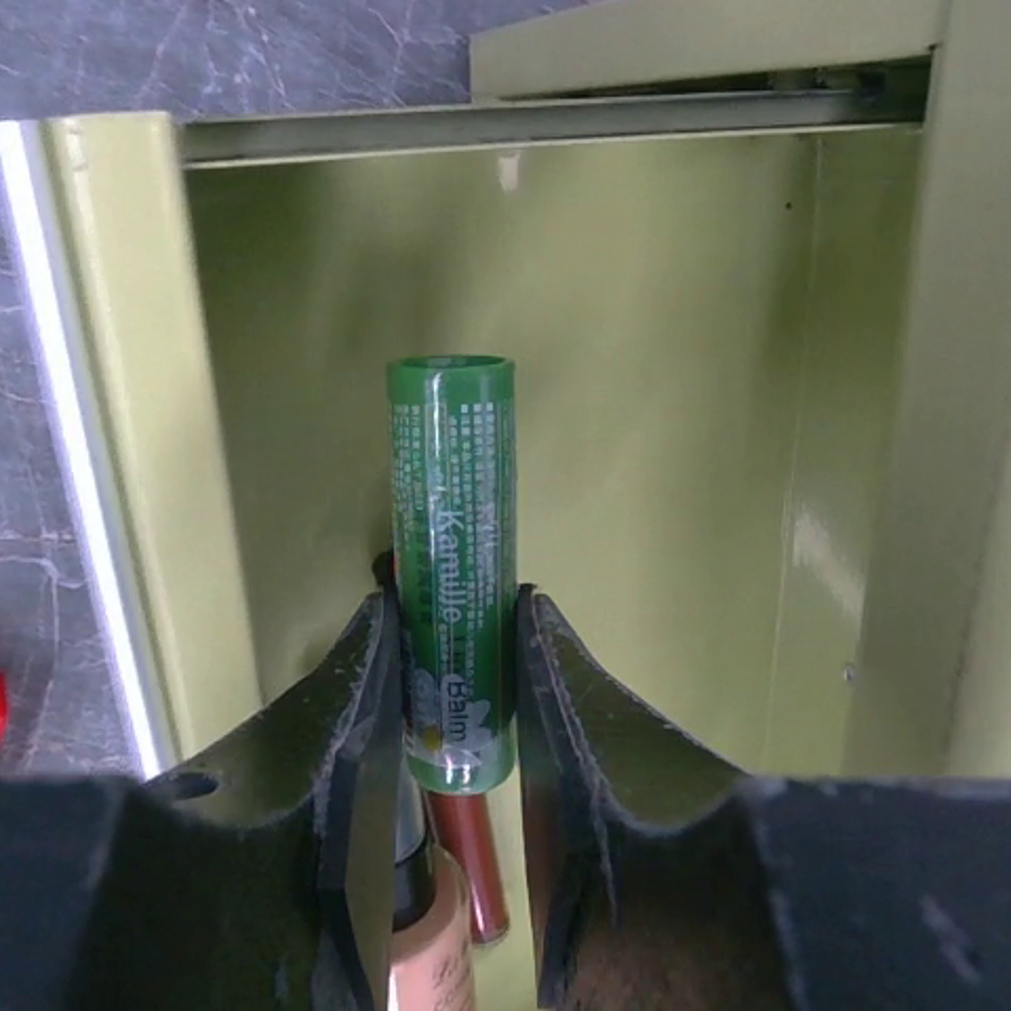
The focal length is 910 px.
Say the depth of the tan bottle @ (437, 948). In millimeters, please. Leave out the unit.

182

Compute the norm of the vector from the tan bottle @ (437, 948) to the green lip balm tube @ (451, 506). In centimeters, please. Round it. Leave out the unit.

10

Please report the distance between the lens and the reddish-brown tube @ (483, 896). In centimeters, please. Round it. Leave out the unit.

20

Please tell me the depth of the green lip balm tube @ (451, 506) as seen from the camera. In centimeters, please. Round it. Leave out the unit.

13

